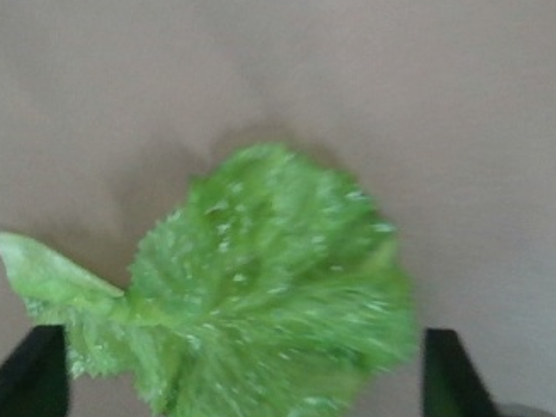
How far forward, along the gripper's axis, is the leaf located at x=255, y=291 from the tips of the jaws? 9.5 cm
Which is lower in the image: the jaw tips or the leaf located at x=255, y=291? the jaw tips
